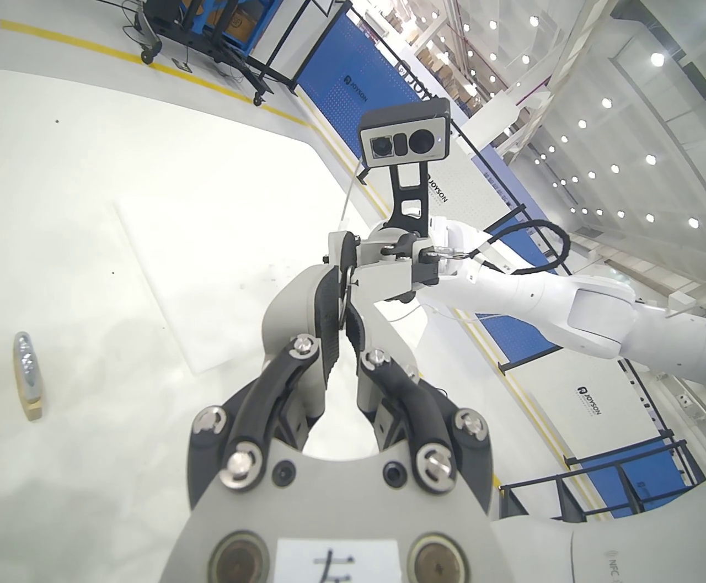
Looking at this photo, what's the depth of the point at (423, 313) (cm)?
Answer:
72.3cm
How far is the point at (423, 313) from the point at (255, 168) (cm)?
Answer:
53.8cm
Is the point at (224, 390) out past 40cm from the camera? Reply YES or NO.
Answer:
NO
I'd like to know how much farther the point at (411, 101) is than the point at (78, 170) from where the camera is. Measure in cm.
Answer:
251.4cm
